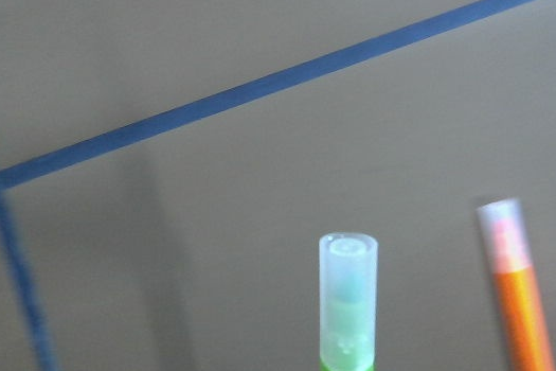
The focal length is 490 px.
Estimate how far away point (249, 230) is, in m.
0.251
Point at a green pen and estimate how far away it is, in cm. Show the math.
Pixel: (347, 254)
Edges: (320, 315), (375, 315)
Span in the image = 375 - 320 = 55 px
Real span ≈ 1.5 cm
Distance from the camera = focal length · real span / span in the image = 490 · 1.5 / 55 = 13.4 cm
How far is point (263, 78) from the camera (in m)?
0.251
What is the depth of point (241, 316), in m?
0.251
